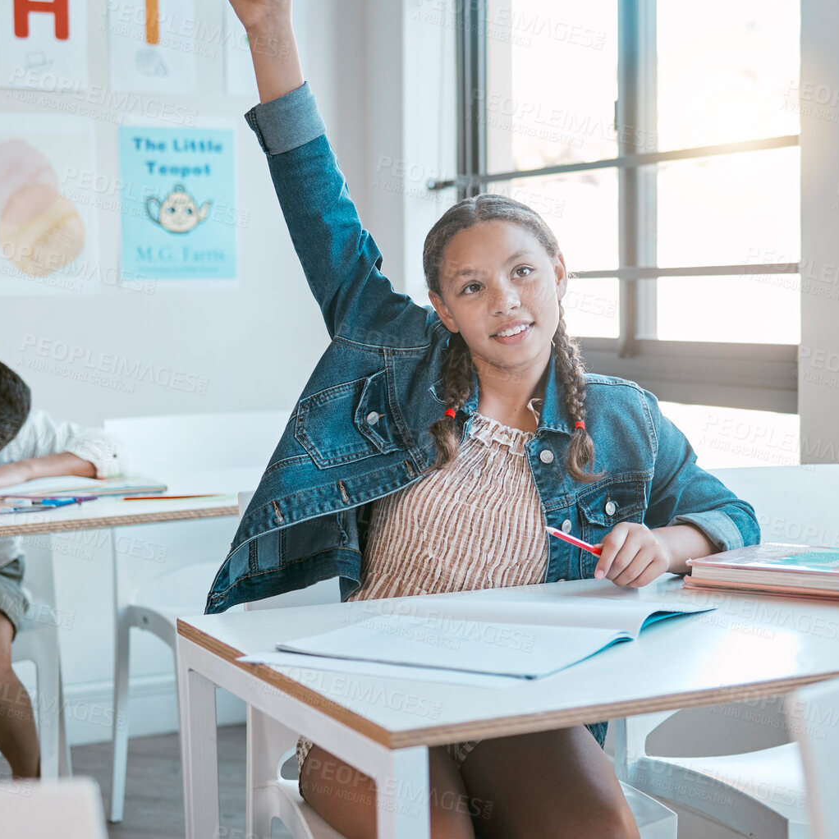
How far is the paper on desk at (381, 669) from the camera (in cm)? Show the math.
Edge pixels: (248, 654), (520, 683)
True size: about 25.3 cm
Size in pixels = sqrt((520 - 248)^2 + (683 - 654)^2) = 274 px
Focal length: about 1280 px
Distance from the camera = focal length * true size / size in pixels = 1280 * 25.3 / 274 = 118.2 cm
